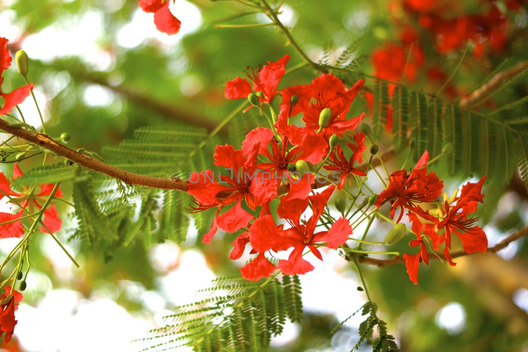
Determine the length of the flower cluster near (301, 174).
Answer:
Approx. 27.2 centimeters
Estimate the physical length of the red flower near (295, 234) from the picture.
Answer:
Approx. 10.6 centimeters
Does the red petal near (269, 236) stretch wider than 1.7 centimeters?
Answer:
Yes
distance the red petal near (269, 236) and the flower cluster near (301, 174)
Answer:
Approx. 6.7 centimeters
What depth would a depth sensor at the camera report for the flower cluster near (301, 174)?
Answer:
Approx. 57.3 centimeters
